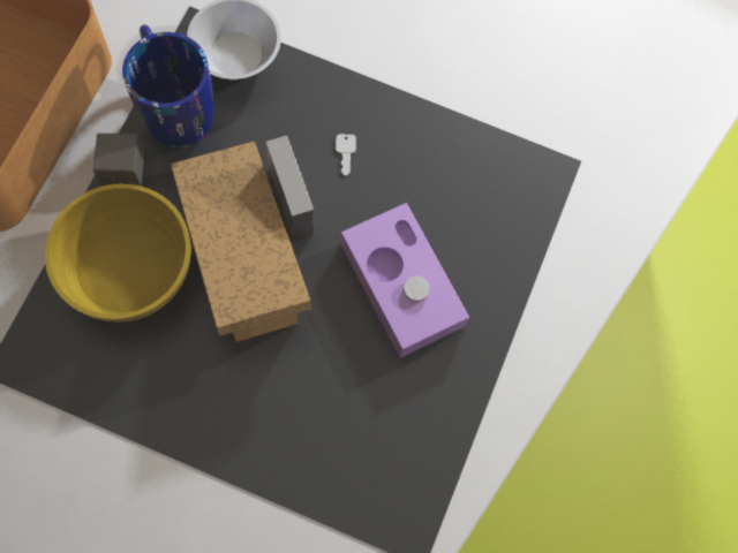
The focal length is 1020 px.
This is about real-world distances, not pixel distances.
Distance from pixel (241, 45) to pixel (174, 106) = 0.16 meters
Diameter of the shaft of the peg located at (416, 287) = 0.02 meters
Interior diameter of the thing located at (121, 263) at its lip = 0.12 meters
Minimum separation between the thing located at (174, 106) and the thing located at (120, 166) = 0.01 meters
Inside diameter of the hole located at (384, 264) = 0.03 meters
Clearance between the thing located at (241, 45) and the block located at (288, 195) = 0.08 meters
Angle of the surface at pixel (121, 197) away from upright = 13 degrees
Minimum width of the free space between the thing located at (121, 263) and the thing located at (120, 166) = 0.02 meters
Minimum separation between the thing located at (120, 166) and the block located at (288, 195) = 0.12 meters
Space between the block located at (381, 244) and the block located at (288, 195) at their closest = 0.03 meters
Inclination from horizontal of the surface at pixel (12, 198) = 90 degrees
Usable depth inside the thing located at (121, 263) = 0.04 meters
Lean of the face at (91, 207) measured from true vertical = 16 degrees
